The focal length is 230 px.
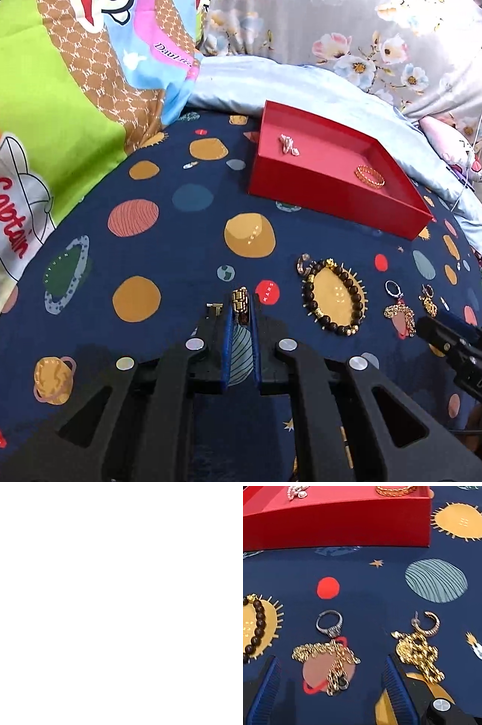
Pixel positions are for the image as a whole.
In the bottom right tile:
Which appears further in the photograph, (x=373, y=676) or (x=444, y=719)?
(x=373, y=676)

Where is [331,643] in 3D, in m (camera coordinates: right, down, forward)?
(-0.022, 0.026, 0.161)

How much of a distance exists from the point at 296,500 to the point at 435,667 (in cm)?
30.2

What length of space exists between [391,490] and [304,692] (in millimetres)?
254

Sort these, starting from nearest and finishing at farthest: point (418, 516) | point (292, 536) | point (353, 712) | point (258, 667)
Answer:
point (353, 712), point (258, 667), point (418, 516), point (292, 536)

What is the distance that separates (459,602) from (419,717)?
0.366 feet

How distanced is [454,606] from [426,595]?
23mm

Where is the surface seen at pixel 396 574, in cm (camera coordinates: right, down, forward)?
(2.8, -2.5, 18.8)

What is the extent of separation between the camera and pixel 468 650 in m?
0.141

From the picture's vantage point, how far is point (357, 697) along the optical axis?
135 millimetres

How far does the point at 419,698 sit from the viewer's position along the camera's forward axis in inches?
3.37

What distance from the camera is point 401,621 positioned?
0.163 meters

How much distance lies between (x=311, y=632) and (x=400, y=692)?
9.6 centimetres

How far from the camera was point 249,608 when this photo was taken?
0.194 metres

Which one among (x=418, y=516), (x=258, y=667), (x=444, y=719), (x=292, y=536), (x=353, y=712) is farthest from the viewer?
(x=292, y=536)

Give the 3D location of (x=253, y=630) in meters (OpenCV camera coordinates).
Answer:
(-0.089, 0.021, 0.177)

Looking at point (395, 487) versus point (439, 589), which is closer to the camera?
point (439, 589)

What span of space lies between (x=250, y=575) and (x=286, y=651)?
10.5 centimetres

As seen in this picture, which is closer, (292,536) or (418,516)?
(418,516)

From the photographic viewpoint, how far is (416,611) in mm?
166

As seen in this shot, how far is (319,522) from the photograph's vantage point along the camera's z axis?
0.201 metres

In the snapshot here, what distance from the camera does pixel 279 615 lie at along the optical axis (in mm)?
183

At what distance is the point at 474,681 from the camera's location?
0.128 metres
